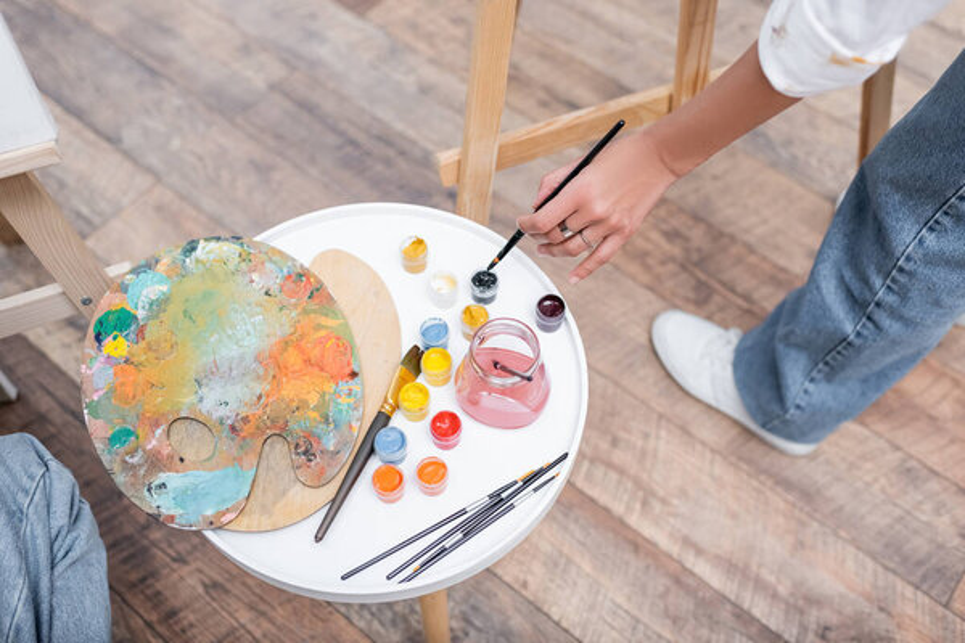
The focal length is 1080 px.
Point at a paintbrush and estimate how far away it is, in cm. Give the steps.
Position in the image: (369, 438)
Edges: (316, 540), (418, 348)
Span in the image = √((418 − 316)² + (540 − 348)²) = 217 px
Real span ≈ 19.9 cm
Depth = focal length × real span / span in the image = 1080 × 19.9 / 217 = 99.0 cm
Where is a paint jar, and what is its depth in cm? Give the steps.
Position in the image: (502, 375)
Edges: (502, 428), (504, 319)
Span in the image = √((504 − 502)² + (428 − 319)²) = 109 px
Real span ≈ 9.8 cm
Depth = focal length × real span / span in the image = 1080 × 9.8 / 109 = 97.1 cm
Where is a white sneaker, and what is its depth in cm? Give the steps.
Position in the image: (710, 368)
Edges: (660, 314), (788, 454)
Span in the image = √((788 − 660)² + (454 − 314)²) = 190 px
Real span ≈ 24.5 cm
Depth = focal length × real span / span in the image = 1080 × 24.5 / 190 = 139.3 cm
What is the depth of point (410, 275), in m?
1.05
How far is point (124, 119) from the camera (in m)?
1.59
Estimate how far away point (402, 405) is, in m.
0.97
